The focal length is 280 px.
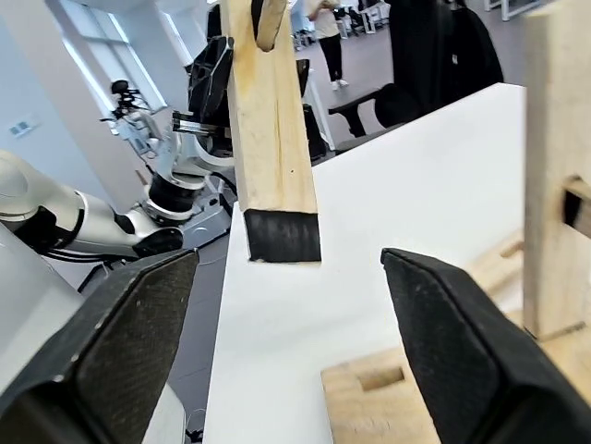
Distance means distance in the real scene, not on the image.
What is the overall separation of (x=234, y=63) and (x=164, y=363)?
0.659 ft

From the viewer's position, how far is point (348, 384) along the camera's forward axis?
24.6cm

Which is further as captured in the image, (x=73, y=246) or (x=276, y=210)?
(x=73, y=246)

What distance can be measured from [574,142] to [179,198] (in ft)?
1.243

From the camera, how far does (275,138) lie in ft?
0.643

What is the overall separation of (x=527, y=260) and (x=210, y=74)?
0.283 meters

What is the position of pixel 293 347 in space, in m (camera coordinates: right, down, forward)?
(0.001, 0.128, 0.334)

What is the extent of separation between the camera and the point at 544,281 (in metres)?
0.200

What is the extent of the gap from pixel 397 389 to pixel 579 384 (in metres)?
0.118

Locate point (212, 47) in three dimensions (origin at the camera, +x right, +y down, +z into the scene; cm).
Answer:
(-6.2, -14.9, 21.9)

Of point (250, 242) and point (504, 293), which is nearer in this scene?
point (250, 242)

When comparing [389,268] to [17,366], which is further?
[17,366]

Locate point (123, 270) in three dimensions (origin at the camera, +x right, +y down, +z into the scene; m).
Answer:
(-0.042, 0.008, 0.071)

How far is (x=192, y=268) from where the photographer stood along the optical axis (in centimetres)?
9.6

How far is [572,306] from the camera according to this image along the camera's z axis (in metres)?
0.209

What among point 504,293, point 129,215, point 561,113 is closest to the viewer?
point 561,113

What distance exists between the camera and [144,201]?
38.7cm

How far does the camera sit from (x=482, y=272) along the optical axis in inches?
10.90

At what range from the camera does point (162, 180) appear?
360mm

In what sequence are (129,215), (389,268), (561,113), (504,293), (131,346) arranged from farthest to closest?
(129,215) → (504,293) → (561,113) → (389,268) → (131,346)

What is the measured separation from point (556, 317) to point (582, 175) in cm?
11.5

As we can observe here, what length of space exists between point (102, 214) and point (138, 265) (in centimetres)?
31.9

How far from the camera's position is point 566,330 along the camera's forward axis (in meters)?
0.210
